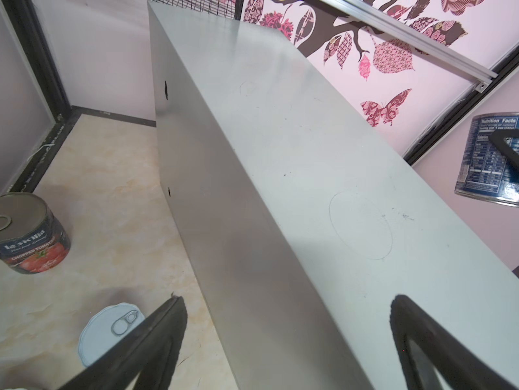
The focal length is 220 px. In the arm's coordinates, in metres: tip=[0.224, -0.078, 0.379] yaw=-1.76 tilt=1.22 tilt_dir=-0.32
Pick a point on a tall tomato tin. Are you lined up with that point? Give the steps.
Tall tomato tin: pixel (489, 180)
Where the gripper would land if it went straight down: (207, 373)
Gap right in the picture ≈ 0.306 m
Gap up in the picture ≈ 0.179 m
Picture right, in the arm's axes = (cos(yaw), sin(yaw)) = (cos(-1.76), sin(-1.76)) = (-0.188, -0.982)
Picture up, in the arm's axes = (-sin(yaw), cos(yaw)) = (0.982, -0.188)
Move = gap right * picture right + gap up * picture up = 0.306 * (-0.188, -0.982) + 0.179 * (0.982, -0.188) = (0.118, -0.334) m
Goal = tip + move = (0.224, -0.078) + (0.118, -0.334) = (0.342, -0.412) m
Length of the move = sqrt(0.118^2 + (-0.334)^2) = 0.354 m
Lined up (within 0.02 m)? 0.354 >= 0.02, so no
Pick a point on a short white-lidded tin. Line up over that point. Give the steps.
Short white-lidded tin: pixel (117, 320)
Where the gripper would land if it went straight down: (207, 373)
Gap right in the picture ≈ -0.141 m
Gap up in the picture ≈ 0.049 m
Picture right, in the arm's axes = (cos(yaw), sin(yaw)) = (cos(-1.76), sin(-1.76)) = (-0.188, -0.982)
Picture up, in the arm's axes = (-sin(yaw), cos(yaw)) = (0.982, -0.188)
Move = gap right * picture right + gap up * picture up = -0.141 * (-0.188, -0.982) + 0.049 * (0.982, -0.188) = (0.075, 0.129) m
Goal = tip + move = (0.224, -0.078) + (0.075, 0.129) = (0.299, 0.051) m
Length of the move = sqrt(0.075^2 + 0.129^2) = 0.149 m
Lined up already (within 0.02 m)? 0.149 >= 0.02, so no
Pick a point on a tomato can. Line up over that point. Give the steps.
Tomato can: pixel (30, 228)
Where the gripper would land if it went straight down: (207, 373)
Gap right in the picture ≈ -0.274 m
Gap up in the picture ≈ 0.134 m
Picture right, in the arm's axes = (cos(yaw), sin(yaw)) = (cos(-1.76), sin(-1.76)) = (-0.188, -0.982)
Picture up, in the arm's axes = (-sin(yaw), cos(yaw)) = (0.982, -0.188)
Move = gap right * picture right + gap up * picture up = -0.274 * (-0.188, -0.982) + 0.134 * (0.982, -0.188) = (0.183, 0.244) m
Goal = tip + move = (0.224, -0.078) + (0.183, 0.244) = (0.407, 0.166) m
Length of the move = sqrt(0.183^2 + 0.244^2) = 0.305 m
Lined up already (within 0.02 m)? 0.305 >= 0.02, so no
